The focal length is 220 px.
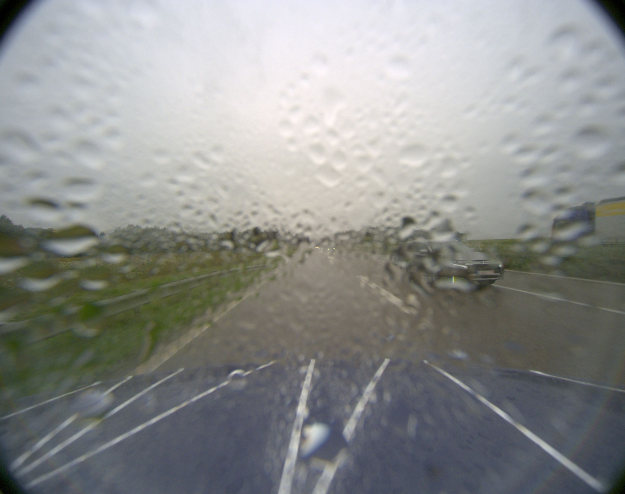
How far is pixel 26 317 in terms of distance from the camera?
6.62m

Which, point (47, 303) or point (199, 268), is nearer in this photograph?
point (47, 303)

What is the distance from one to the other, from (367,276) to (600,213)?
1666 cm

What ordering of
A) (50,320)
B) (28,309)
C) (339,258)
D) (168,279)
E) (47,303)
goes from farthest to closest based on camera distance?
(339,258), (168,279), (47,303), (28,309), (50,320)

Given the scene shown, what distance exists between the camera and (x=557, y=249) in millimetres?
10735

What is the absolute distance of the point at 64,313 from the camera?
690 centimetres

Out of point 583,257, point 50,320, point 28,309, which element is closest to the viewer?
point 50,320

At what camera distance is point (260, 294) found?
7858mm

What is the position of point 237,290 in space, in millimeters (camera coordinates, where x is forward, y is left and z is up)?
(8358, 2888, -1546)

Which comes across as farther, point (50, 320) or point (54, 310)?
point (54, 310)

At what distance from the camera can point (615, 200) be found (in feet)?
45.1

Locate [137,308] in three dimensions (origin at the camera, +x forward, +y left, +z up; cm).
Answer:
(417, 335, -113)

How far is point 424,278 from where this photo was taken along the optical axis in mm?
9632

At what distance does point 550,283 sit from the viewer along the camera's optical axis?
26.4ft

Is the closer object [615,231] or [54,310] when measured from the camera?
[54,310]

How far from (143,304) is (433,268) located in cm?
958

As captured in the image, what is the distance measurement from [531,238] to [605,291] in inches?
263

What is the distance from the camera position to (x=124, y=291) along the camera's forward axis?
8984 mm

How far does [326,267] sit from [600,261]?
1264cm

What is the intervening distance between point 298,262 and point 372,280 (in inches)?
547

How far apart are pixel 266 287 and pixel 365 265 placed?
9.68 metres

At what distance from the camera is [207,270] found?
18541 mm

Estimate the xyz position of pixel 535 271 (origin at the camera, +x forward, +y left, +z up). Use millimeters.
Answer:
(10391, -10481, -1023)
